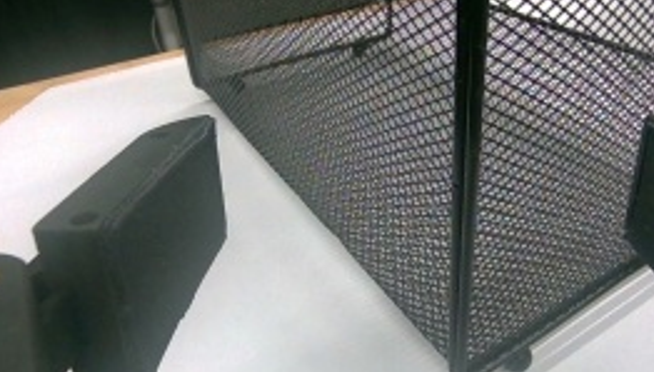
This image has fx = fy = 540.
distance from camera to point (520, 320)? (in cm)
18.0

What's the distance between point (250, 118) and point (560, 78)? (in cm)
21.5

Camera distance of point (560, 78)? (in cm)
13.2

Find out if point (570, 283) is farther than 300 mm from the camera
No.

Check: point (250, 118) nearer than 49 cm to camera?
Yes.

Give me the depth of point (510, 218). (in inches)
5.9

